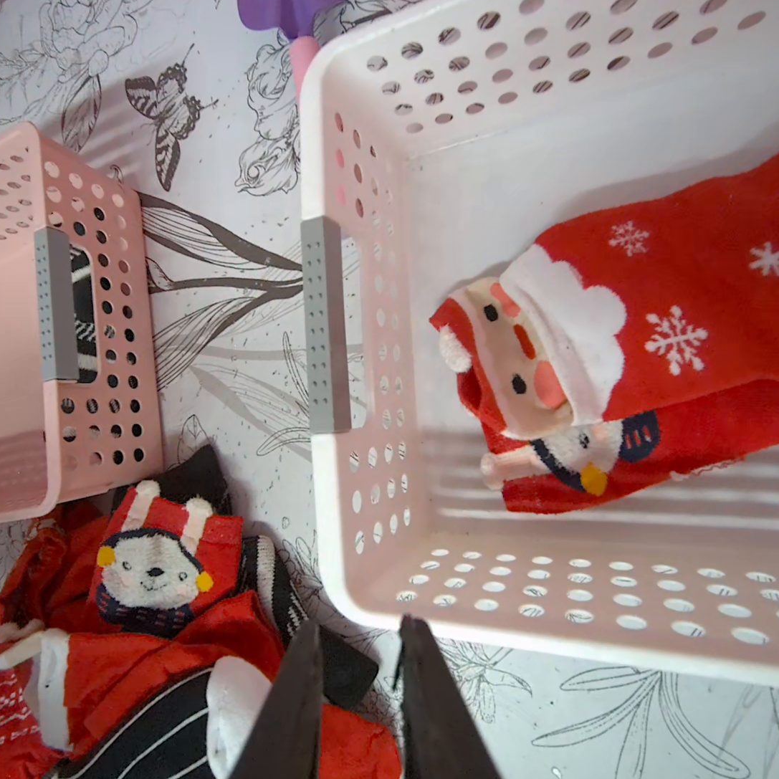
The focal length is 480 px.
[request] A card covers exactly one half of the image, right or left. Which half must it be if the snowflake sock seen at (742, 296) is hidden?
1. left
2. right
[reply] 2
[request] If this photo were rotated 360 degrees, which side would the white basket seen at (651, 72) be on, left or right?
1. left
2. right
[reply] 2
